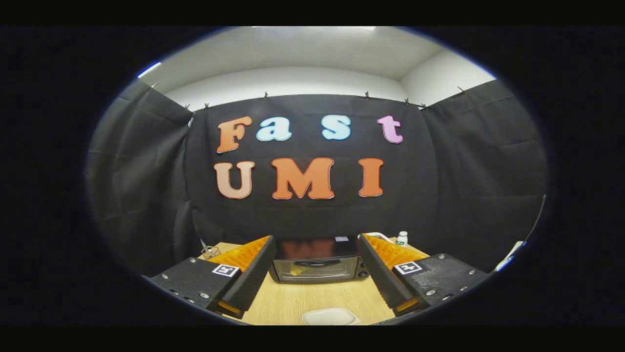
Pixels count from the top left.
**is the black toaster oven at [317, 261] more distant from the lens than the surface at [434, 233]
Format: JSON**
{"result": false}

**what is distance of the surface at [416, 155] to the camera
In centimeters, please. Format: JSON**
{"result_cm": 96.6}

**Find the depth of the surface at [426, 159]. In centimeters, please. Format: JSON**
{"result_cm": 95.9}

